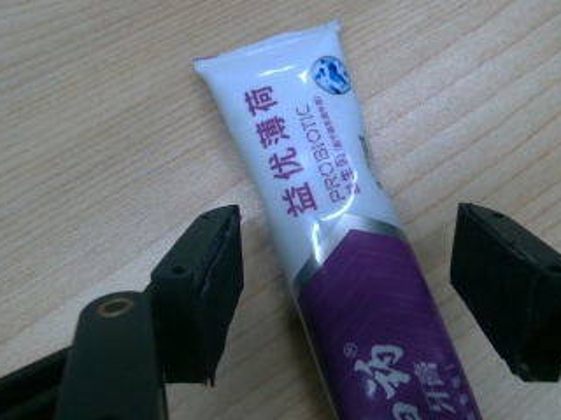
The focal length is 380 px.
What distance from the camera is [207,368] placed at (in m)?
0.069

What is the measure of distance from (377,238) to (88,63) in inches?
4.24

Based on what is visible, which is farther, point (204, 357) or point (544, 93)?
point (544, 93)

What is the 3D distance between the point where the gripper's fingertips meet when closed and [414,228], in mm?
24

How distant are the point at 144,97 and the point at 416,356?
111mm

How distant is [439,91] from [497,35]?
0.028 m

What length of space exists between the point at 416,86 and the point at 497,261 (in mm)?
68

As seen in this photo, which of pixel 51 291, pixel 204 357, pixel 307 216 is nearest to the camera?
pixel 204 357

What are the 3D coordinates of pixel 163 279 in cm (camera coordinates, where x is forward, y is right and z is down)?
(6.6, -2.0, 1.2)

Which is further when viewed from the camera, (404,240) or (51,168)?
(51,168)

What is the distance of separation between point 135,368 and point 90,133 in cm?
9.4

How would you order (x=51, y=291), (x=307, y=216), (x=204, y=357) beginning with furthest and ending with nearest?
(x=51, y=291) → (x=307, y=216) → (x=204, y=357)

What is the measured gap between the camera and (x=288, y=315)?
0.114m

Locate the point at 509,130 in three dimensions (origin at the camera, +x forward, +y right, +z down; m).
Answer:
(0.117, 0.074, -0.026)

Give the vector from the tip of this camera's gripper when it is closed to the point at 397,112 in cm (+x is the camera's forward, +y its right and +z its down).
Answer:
(0.7, 1.9, -3.9)

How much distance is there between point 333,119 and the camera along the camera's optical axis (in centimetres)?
10.5

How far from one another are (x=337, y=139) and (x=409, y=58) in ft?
0.146

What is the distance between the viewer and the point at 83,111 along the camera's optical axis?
12.6 cm

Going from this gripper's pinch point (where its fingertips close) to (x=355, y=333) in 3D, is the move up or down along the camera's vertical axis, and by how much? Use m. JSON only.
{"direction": "down", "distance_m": 0.024}

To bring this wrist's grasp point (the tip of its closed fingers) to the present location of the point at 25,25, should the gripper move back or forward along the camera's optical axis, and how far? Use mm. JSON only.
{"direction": "forward", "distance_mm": 18}

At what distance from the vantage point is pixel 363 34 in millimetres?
123

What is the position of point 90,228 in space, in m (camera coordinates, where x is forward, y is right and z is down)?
(0.121, -0.058, 0.006)

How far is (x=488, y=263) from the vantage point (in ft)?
0.257

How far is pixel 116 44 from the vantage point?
0.128m

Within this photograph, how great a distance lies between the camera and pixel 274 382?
0.367ft

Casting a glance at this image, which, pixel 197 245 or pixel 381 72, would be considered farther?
pixel 381 72

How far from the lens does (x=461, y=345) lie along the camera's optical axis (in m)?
0.110
